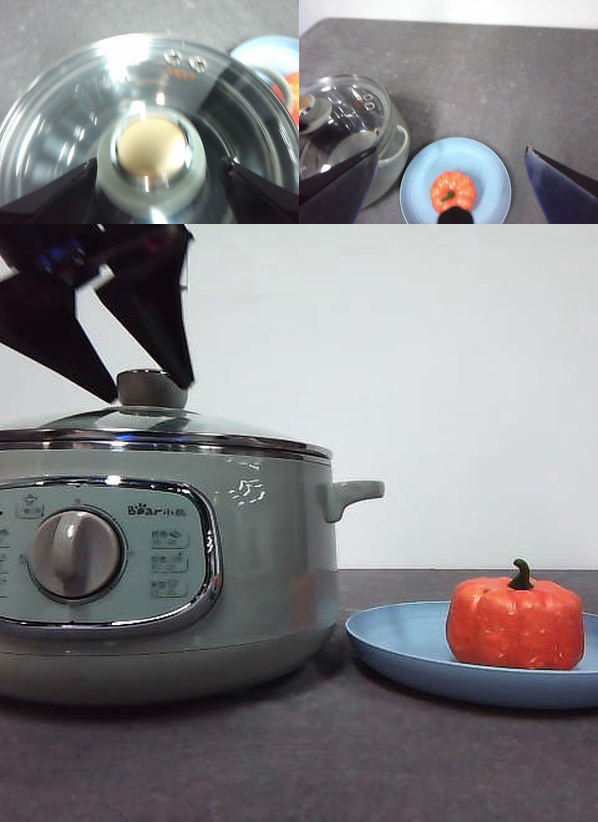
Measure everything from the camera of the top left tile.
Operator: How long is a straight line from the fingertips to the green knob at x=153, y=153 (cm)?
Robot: 1.0
